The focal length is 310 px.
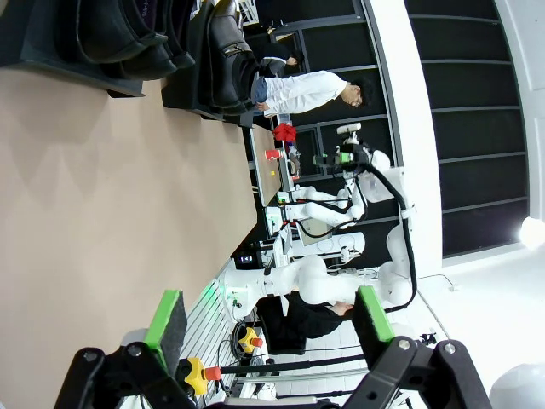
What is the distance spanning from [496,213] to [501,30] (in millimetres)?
3203

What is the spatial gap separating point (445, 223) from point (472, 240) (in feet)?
2.086

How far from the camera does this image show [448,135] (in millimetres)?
4184

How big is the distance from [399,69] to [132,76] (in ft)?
15.586

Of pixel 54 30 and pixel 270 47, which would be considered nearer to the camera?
pixel 54 30

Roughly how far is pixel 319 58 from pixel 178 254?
15.807ft

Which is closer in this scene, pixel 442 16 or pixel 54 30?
pixel 54 30

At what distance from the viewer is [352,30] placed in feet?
14.163

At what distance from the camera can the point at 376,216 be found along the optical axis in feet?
16.626

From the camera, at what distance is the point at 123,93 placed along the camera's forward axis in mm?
345

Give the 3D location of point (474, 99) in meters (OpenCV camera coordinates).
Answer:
(3.235, -1.750, 3.966)

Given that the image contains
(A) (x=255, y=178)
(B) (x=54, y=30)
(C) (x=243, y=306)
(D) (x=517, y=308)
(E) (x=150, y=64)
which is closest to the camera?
(B) (x=54, y=30)

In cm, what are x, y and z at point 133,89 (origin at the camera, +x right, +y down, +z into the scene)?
(-17.9, -15.4, 35.3)

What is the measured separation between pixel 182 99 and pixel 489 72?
532.7 cm

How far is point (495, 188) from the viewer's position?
420.3 centimetres

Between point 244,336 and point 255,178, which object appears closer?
point 244,336

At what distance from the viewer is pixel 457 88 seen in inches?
157.11

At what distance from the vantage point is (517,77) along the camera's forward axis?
366.9 centimetres

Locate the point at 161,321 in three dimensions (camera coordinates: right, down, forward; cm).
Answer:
(-4.6, 4.7, 11.7)

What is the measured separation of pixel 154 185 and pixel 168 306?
0.416 m

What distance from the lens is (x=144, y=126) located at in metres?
0.486

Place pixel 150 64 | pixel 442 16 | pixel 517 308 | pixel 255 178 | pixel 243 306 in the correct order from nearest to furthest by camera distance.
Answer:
1. pixel 150 64
2. pixel 243 306
3. pixel 255 178
4. pixel 517 308
5. pixel 442 16

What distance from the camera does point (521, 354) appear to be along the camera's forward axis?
2.272 meters
